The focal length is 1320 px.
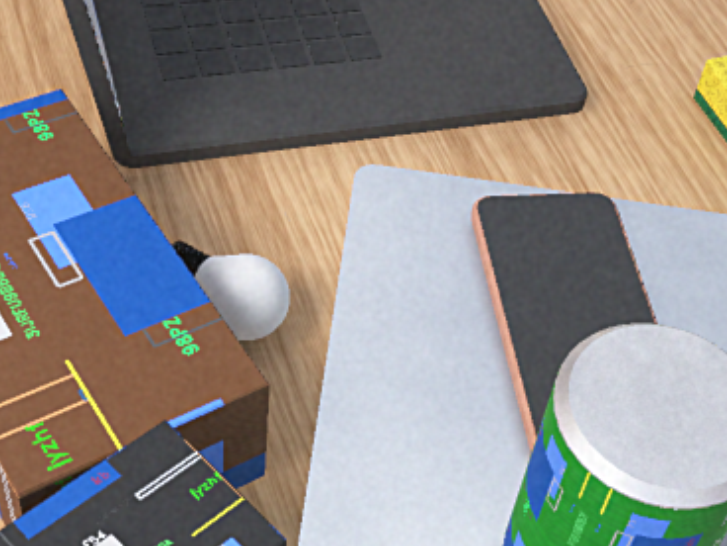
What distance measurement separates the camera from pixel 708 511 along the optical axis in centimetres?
41.2

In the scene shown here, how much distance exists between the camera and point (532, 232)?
615 millimetres

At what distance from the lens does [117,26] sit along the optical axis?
67.9cm

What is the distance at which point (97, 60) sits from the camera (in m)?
0.576

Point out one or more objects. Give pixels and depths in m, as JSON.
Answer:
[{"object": "bulb", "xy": [240, 289], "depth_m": 0.545}, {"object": "box", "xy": [46, 301], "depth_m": 0.496}, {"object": "can", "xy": [633, 483], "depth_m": 0.408}]

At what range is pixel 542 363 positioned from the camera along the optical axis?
56.5 cm

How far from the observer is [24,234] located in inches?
20.34

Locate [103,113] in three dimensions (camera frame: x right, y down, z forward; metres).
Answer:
(-0.115, -0.070, 0.599)

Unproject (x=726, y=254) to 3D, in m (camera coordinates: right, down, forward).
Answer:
(0.175, -0.009, 0.628)

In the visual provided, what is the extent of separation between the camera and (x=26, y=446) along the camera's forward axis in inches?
17.91

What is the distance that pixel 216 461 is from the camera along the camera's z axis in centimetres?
49.8
